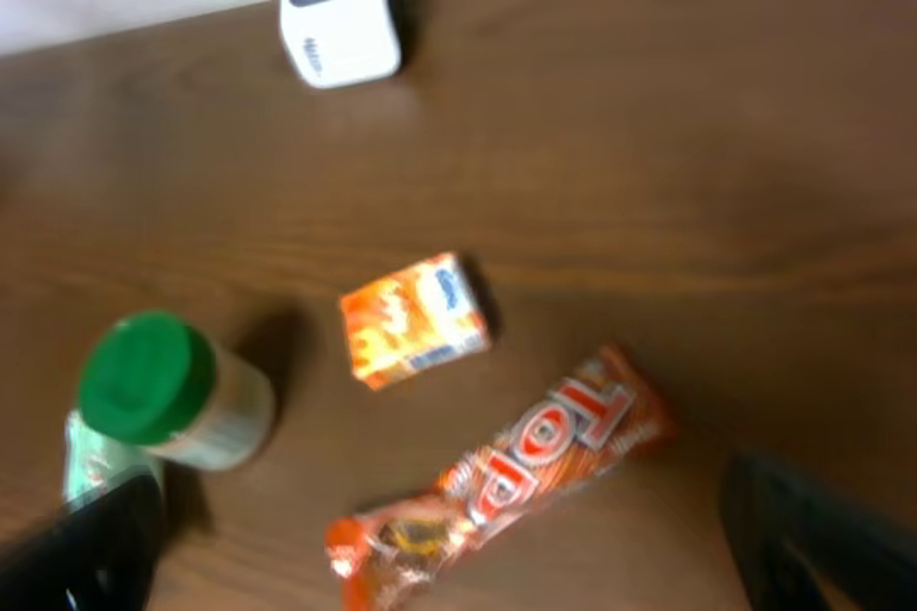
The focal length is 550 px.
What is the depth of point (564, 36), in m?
0.411
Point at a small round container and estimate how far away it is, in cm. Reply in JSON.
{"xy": [174, 397], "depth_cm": 25.1}
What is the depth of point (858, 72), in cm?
32.1
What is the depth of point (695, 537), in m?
0.234
